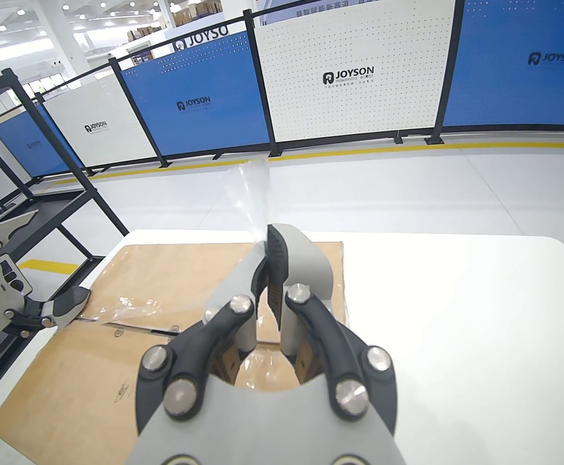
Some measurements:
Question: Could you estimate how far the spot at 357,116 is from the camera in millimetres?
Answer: 1706 mm

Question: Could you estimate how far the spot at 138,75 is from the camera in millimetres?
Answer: 1849 mm

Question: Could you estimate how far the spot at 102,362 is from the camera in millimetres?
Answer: 204 mm

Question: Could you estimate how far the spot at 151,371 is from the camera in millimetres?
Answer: 63 mm

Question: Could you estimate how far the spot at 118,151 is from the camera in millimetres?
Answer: 2430 mm

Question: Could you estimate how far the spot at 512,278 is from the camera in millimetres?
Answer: 344 mm

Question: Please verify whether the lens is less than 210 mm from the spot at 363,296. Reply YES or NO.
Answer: NO

